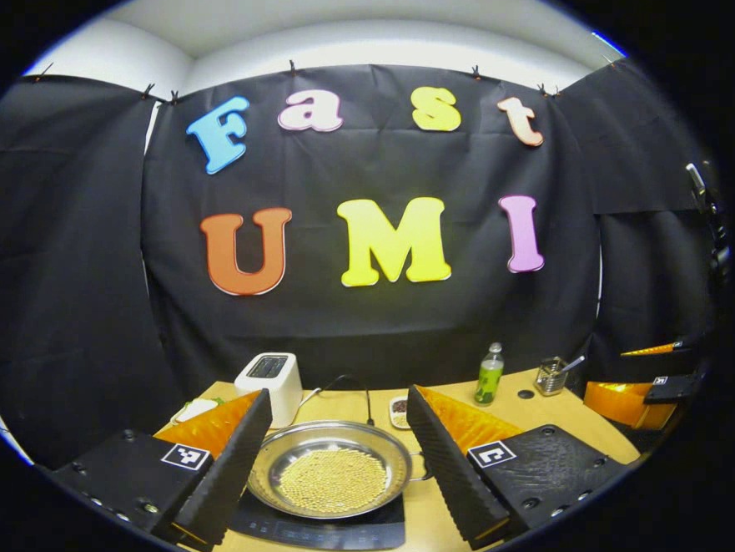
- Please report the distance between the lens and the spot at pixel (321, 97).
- 74.7 centimetres or so.
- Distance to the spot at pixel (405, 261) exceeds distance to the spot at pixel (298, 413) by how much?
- 20.7 centimetres farther.
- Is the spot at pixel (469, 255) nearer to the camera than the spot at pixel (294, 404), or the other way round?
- The spot at pixel (294, 404) sits closer.
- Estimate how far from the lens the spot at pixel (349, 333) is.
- Maybe 77.6 centimetres.
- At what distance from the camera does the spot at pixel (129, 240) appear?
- Around 64.5 centimetres.
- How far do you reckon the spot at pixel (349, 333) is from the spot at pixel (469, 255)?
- 46.1 centimetres or so.
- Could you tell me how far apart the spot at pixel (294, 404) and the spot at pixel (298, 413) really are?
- Around 4.1 centimetres.
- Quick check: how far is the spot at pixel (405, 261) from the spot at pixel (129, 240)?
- About 94.7 centimetres apart.
